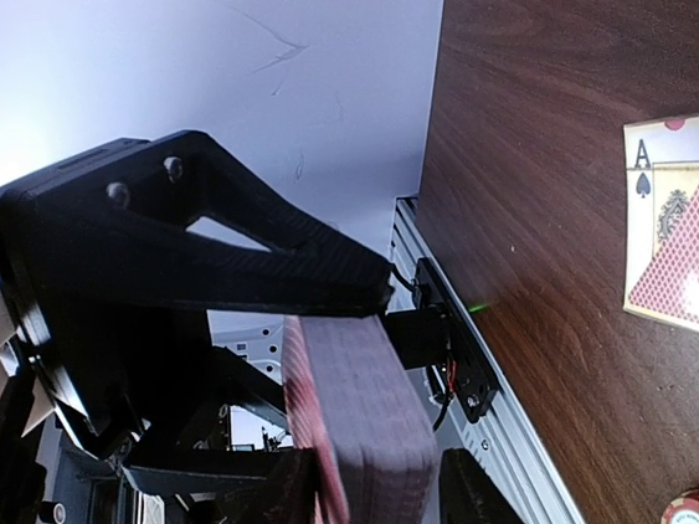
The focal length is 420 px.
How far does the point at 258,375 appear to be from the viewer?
0.155 m

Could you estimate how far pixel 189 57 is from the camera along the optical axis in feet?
1.372

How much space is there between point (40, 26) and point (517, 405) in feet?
2.092

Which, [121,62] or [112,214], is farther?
[121,62]

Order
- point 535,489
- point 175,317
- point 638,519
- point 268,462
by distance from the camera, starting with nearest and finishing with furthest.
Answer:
1. point 268,462
2. point 175,317
3. point 638,519
4. point 535,489

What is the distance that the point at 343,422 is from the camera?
6.2cm

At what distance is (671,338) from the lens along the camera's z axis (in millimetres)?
166

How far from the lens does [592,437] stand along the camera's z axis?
226mm

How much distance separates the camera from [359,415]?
0.207 feet

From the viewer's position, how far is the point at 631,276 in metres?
0.173

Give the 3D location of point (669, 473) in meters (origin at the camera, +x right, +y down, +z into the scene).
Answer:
(0.169, 0.116, 0.160)

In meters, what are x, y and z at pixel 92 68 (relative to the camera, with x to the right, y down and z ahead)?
(-0.307, -0.222, 0.397)

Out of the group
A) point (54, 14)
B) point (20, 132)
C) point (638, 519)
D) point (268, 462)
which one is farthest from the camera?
point (20, 132)

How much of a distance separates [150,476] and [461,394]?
1.141 ft

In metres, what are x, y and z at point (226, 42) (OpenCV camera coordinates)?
(-0.141, -0.243, 0.415)

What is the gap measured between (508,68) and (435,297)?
0.851 ft

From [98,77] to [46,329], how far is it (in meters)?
0.455

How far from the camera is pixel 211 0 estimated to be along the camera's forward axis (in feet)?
1.252

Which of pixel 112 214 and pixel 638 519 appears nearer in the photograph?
pixel 112 214

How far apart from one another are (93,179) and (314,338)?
0.204ft

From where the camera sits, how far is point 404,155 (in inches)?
21.36

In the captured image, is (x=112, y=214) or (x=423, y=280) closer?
(x=112, y=214)

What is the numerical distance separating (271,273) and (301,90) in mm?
437
